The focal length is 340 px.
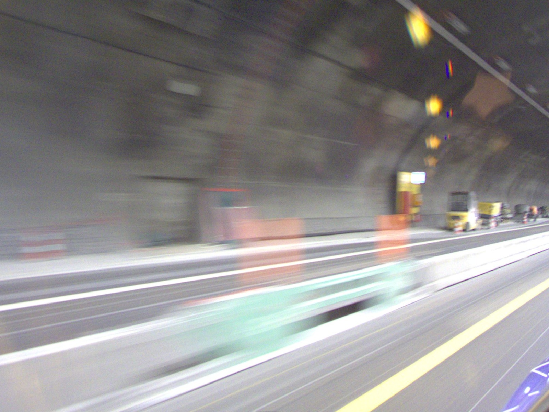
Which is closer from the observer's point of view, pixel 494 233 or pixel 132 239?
pixel 132 239

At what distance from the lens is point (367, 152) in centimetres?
1646

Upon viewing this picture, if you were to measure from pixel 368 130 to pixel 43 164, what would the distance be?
495 inches

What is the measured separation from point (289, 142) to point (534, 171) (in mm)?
33812

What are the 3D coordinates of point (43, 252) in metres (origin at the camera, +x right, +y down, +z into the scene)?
(-5.29, 1.03, 7.73)

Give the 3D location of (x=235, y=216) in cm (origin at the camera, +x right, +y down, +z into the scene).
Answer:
(-137, 34, 1189)

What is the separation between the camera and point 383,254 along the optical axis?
32.1 ft

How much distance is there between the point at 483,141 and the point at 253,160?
61.4 feet

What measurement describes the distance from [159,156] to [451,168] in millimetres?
20126

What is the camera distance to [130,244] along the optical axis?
370 inches

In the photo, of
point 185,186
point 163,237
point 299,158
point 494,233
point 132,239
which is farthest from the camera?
point 494,233

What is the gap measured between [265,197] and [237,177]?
1457 millimetres

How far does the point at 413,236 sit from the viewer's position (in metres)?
15.1

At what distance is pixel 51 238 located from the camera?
8285mm

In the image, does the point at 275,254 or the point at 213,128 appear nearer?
the point at 275,254

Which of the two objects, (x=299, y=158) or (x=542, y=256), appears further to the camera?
(x=299, y=158)

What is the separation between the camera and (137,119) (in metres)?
9.35

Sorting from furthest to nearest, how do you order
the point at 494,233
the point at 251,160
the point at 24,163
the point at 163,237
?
the point at 494,233 > the point at 251,160 > the point at 163,237 > the point at 24,163

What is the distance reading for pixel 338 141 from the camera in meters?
14.9

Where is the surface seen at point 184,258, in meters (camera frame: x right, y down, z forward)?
(-2.34, 1.31, 8.86)

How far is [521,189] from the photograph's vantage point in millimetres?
35424

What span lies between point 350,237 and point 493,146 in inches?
696

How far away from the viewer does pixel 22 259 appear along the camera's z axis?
779 centimetres
